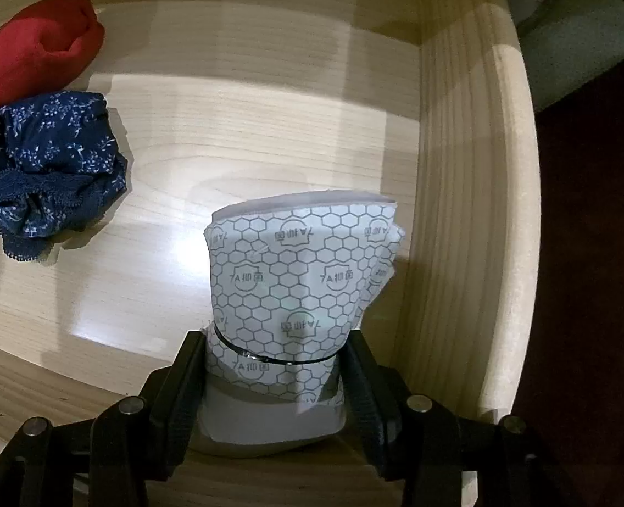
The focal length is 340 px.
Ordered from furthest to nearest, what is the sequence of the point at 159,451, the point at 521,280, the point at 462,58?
the point at 462,58 → the point at 521,280 → the point at 159,451

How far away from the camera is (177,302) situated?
0.168 meters

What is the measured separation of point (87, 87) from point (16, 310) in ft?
0.488

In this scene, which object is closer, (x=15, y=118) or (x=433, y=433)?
(x=433, y=433)

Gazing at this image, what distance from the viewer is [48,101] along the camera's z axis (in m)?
0.116

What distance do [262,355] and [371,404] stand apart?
0.038 meters

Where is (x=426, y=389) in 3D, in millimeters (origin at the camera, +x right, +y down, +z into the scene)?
(51, 59, 132)

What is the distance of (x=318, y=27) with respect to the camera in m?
0.185

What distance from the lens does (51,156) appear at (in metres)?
0.120

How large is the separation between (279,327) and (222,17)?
7.73 inches

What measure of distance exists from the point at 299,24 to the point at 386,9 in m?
0.070

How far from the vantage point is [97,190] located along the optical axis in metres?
0.141

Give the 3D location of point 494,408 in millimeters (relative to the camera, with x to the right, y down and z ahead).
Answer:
(62, 50, 91)

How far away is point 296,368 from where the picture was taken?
0.336 feet

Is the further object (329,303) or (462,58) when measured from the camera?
(462,58)

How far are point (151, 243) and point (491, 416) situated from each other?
17.5cm

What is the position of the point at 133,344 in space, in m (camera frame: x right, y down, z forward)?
(-0.097, 0.051, 0.162)

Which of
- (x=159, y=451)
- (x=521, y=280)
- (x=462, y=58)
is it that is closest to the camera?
(x=159, y=451)

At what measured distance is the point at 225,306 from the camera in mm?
97

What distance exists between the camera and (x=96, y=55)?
0.156 metres

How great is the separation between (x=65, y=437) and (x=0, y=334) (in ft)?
0.542

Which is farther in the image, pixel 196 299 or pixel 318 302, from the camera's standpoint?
pixel 196 299

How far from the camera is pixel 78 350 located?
0.507ft
